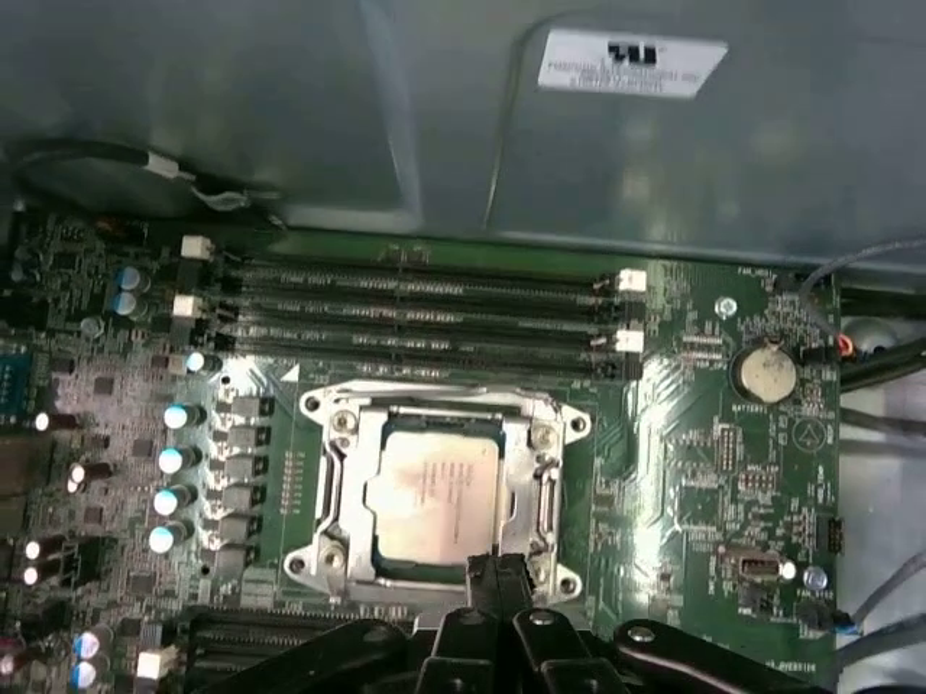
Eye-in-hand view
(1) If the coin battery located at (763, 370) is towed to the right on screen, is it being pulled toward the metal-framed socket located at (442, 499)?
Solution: no
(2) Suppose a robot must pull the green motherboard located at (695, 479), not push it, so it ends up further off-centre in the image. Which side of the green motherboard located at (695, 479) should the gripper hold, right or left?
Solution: right
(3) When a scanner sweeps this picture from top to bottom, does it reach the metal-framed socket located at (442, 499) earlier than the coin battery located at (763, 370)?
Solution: no
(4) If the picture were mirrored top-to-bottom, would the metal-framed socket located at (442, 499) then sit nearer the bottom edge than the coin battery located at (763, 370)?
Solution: no
